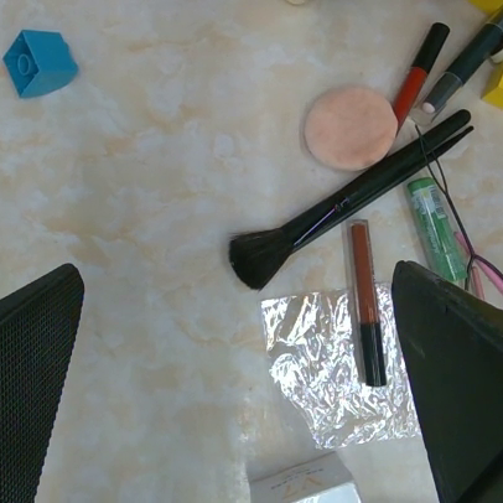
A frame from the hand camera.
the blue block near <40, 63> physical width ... 4.2 centimeters
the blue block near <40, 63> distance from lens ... 33.3 centimeters
